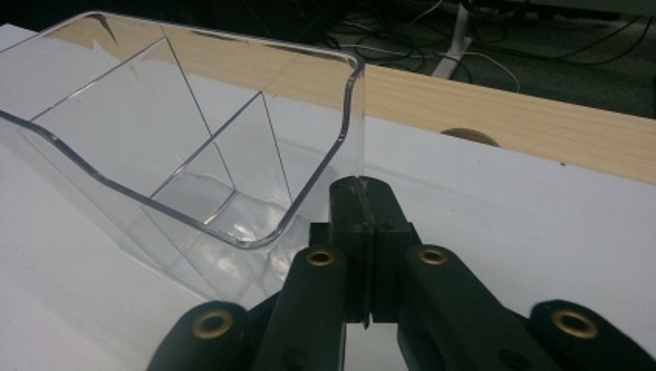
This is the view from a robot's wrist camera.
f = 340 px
The surface at (472, 39) is at a depth of 155 cm.
The distance from the camera to the surface at (308, 353) comes out to 5 cm.
Of the surface at (587, 252) and the surface at (539, 88), the lower depth value goes to the surface at (587, 252).
The camera is separated from the surface at (477, 40) by 154 cm.
Seen from the camera, the surface at (618, 54) lies at a depth of 137 cm.
